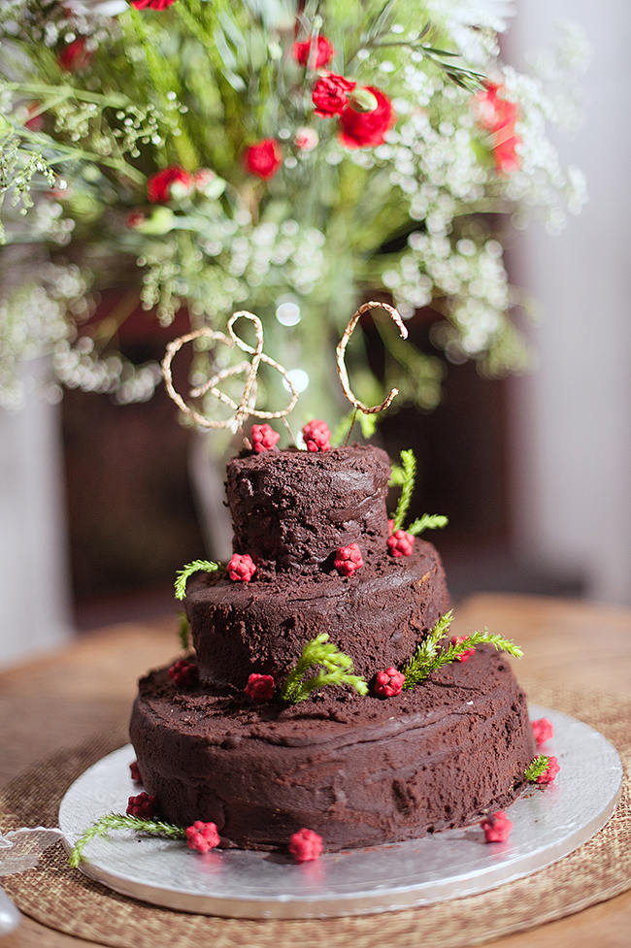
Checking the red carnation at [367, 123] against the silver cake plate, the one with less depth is the silver cake plate.
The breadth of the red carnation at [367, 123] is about 47 millimeters.
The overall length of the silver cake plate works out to 309 millimeters.
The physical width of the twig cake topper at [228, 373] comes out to 82 millimeters.
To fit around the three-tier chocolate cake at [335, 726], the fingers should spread 252 millimeters.
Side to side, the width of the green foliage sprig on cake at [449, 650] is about 29 millimeters.
